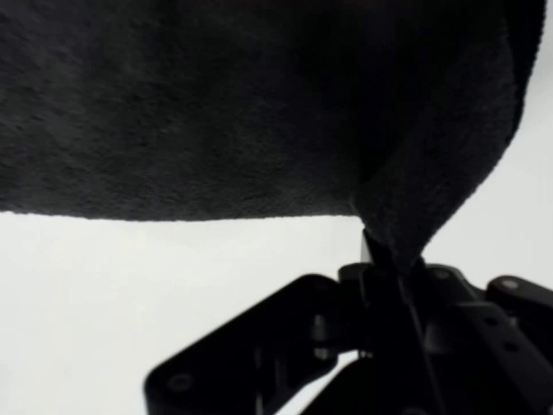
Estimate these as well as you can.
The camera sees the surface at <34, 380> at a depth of 24 centimeters.
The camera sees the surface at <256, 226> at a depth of 21 centimeters.
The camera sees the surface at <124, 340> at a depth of 24 centimeters.
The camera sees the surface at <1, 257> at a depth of 19 centimeters.
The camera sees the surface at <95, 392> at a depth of 26 centimeters.
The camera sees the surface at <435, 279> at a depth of 12 centimeters.
